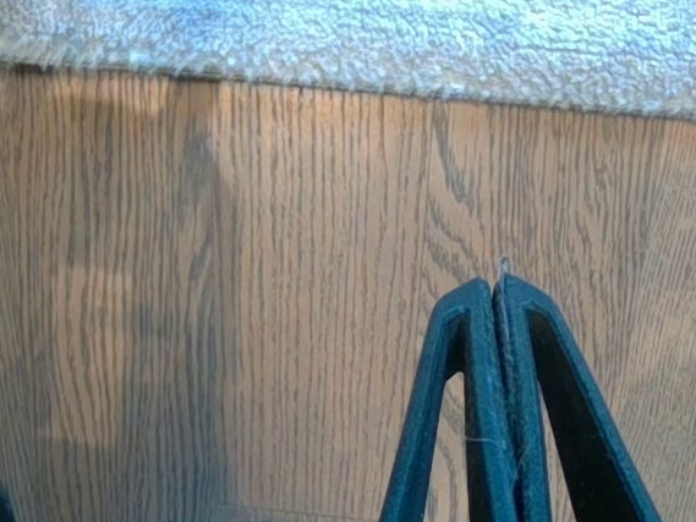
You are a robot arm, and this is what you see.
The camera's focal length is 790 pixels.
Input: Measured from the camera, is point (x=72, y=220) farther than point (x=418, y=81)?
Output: yes
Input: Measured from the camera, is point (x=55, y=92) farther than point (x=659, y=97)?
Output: yes
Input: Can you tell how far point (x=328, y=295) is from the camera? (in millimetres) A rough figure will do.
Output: roughly 478 mm
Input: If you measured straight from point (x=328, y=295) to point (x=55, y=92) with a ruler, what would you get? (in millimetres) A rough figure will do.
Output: roughly 196 mm
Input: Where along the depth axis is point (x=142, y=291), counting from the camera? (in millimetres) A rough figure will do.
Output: roughly 502 mm
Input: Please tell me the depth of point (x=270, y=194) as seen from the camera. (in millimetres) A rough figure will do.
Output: roughly 474 mm
